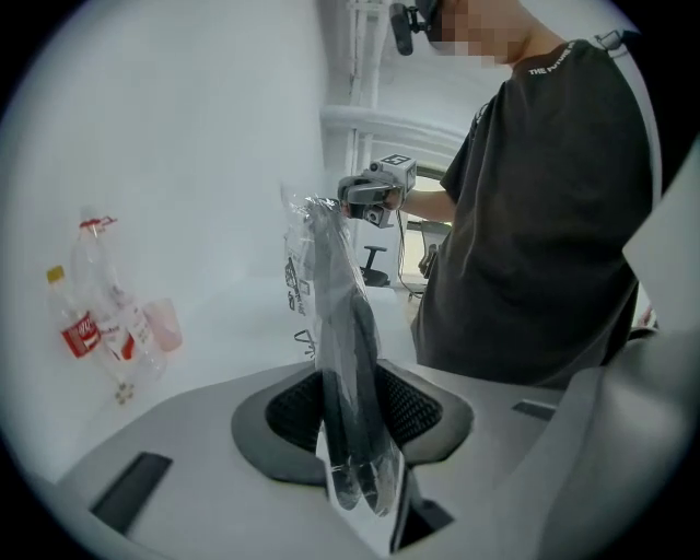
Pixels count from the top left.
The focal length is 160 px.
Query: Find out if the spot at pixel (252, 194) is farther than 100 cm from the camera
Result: nope
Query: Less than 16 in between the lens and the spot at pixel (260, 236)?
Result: nope
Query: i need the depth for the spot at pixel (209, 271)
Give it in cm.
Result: 40.8
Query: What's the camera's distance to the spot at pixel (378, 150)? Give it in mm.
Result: 1686
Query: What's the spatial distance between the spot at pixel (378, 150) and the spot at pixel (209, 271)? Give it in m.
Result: 2.126
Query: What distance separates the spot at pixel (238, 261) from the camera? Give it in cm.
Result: 55.8
